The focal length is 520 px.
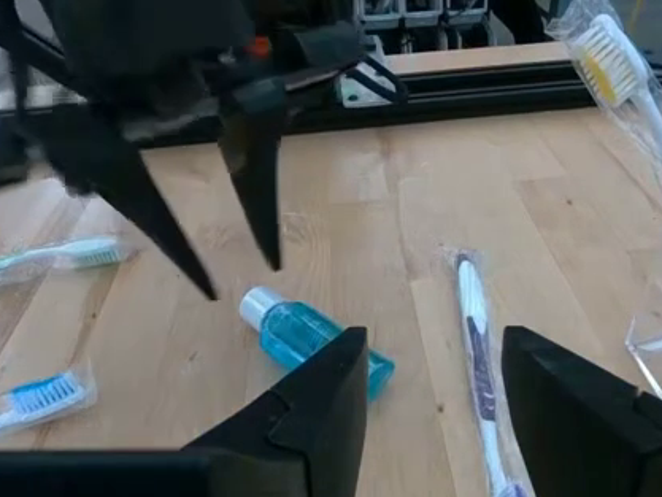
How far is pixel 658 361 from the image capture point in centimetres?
24.2

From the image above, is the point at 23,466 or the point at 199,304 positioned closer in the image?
the point at 23,466

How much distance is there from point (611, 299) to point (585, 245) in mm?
50

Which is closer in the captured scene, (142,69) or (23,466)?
(23,466)

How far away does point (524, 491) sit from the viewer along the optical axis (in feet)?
0.623

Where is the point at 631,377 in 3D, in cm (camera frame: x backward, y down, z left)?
(-23.7, 6.4, -14.8)

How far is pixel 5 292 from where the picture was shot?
345 millimetres

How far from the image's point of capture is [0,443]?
0.256 metres

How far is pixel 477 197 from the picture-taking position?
37.0cm

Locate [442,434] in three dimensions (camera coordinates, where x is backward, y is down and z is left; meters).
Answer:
(-0.228, 0.085, -0.051)

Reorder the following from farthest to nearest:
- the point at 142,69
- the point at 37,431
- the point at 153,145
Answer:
1. the point at 153,145
2. the point at 37,431
3. the point at 142,69

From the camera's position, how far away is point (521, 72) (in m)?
0.498

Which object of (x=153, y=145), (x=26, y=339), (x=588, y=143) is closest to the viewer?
(x=26, y=339)

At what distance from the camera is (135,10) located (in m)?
0.163

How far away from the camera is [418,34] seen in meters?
1.969

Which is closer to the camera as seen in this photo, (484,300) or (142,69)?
(142,69)

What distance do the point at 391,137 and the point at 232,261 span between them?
19.5cm

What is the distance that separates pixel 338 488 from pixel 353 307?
0.738 ft

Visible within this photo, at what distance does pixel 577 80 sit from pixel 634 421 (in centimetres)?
51.2

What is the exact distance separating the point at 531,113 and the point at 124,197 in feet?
1.265

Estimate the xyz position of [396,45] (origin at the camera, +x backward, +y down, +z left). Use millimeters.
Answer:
(-1988, -790, -258)

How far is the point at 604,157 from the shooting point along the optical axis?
1.292ft

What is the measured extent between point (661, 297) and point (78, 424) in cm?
31.6
